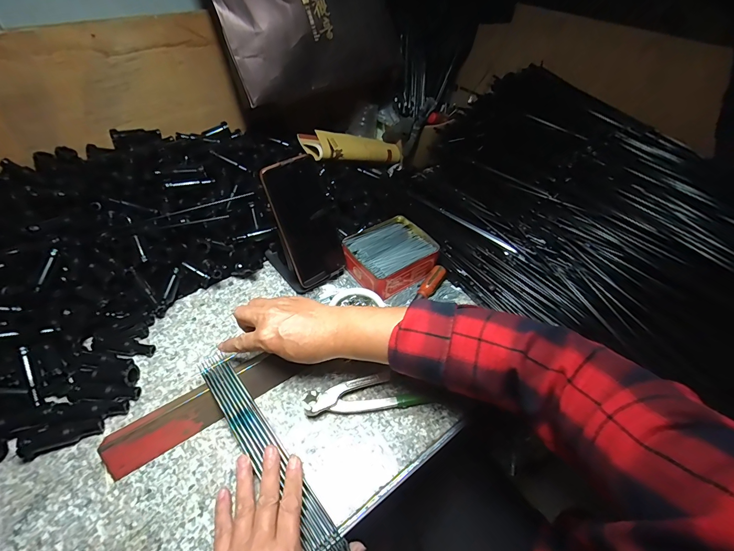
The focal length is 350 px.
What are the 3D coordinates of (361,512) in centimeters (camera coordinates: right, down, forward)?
(-0.5, 22.4, 32.8)

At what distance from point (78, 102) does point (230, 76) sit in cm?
22.1

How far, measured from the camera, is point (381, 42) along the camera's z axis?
2.071 feet

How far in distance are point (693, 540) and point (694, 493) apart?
0.94 inches

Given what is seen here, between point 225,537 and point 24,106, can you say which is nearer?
point 225,537

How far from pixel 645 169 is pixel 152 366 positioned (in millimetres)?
714

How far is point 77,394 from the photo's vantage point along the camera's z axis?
1.234 feet

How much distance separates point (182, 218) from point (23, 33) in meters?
0.274

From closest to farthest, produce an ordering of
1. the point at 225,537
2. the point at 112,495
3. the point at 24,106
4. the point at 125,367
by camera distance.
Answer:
the point at 225,537, the point at 112,495, the point at 125,367, the point at 24,106

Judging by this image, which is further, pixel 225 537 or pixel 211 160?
pixel 211 160

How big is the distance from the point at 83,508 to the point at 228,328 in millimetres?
215

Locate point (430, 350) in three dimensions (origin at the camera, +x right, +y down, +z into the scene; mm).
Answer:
(58, 69, 320)

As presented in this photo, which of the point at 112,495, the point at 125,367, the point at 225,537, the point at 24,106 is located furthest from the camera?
the point at 24,106

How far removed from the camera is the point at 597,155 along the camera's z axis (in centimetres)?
52.8

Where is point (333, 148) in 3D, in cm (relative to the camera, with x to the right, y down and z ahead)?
(-6.0, -22.9, 62.4)

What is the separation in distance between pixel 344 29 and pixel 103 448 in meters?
0.631

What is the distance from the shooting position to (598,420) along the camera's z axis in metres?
0.246

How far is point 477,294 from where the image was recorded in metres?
0.507

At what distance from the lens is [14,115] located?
457 mm

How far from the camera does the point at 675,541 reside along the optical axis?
0.192 m

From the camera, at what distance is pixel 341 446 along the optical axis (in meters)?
0.365

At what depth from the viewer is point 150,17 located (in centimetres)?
48.8

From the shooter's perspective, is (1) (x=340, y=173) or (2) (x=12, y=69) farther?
(1) (x=340, y=173)
